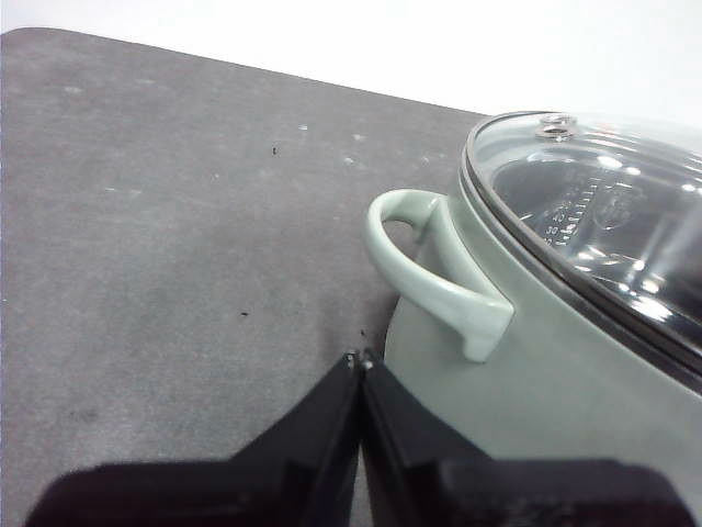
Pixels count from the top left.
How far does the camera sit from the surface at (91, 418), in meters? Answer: The range from the camera to the surface at (91, 418) is 0.230m.
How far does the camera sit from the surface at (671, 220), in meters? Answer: The range from the camera to the surface at (671, 220) is 0.294m.
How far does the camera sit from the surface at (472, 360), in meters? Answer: The range from the camera to the surface at (472, 360) is 0.176m.
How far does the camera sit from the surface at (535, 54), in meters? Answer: The range from the camera to the surface at (535, 54) is 0.748m.
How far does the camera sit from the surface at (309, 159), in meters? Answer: The range from the camera to the surface at (309, 159) is 0.505m.
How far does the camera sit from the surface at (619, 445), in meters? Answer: The range from the camera to the surface at (619, 445) is 0.144m.
